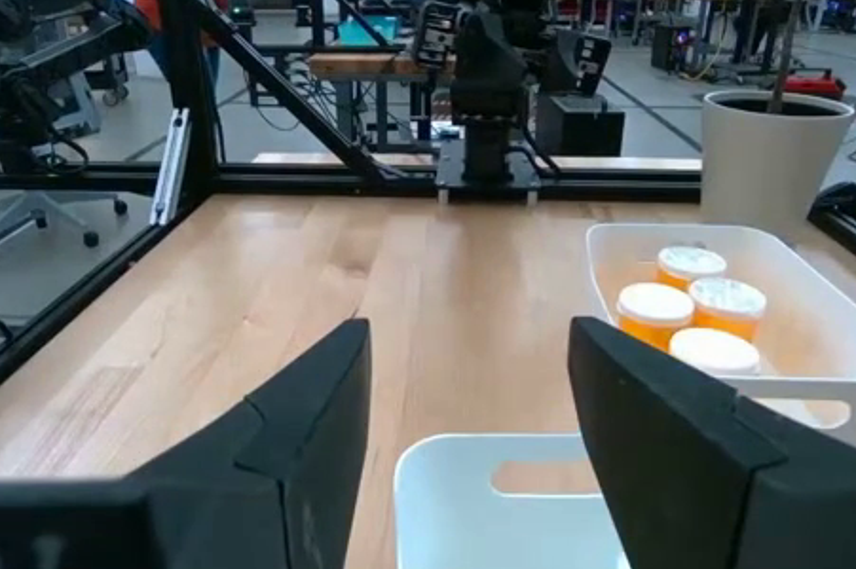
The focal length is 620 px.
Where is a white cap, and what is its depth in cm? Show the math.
Location: (655, 304)
Endpoints: (619, 295), (691, 313)
Size in pixels = √((691 - 619)² + (313 - 295)²) = 74 px
Actual size ≈ 4.3 cm
Depth = focal length × actual size / size in pixels = 620 × 4.3 / 74 = 36.0 cm
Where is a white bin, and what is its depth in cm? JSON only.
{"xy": [807, 332], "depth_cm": 41.3}
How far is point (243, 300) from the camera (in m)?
0.528
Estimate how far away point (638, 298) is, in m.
0.390
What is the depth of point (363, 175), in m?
0.760
